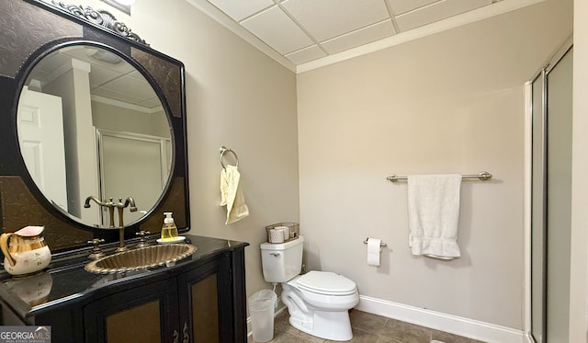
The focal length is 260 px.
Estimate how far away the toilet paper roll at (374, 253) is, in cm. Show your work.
Endpoints: (374, 238), (374, 266)
Actual size ≈ 23.6 cm
Size in the image = 266 − 238 = 28 px
Depth = focal length × actual size ÷ size in the image = 260 × 23.6 ÷ 28 = 219.1 cm
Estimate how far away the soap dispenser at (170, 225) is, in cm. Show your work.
Endpoints: (169, 211), (169, 242)
Actual size ≈ 15.6 cm
Size in the image = 242 − 211 = 31 px
Depth = focal length × actual size ÷ size in the image = 260 × 15.6 ÷ 31 = 130.8 cm
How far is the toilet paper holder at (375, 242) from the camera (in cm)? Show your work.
Endpoints: (363, 241), (387, 245)
Actual size ≈ 21.1 cm
Size in the image = √((387 − 363)² + (245 − 241)²) = 24 px
Depth = focal length × actual size ÷ size in the image = 260 × 21.1 ÷ 24 = 228.6 cm
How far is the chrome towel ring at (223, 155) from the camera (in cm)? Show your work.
Endpoints: (223, 145), (223, 168)
Actual size ≈ 16.3 cm
Size in the image = 168 − 145 = 23 px
Depth = focal length × actual size ÷ size in the image = 260 × 16.3 ÷ 23 = 184.3 cm
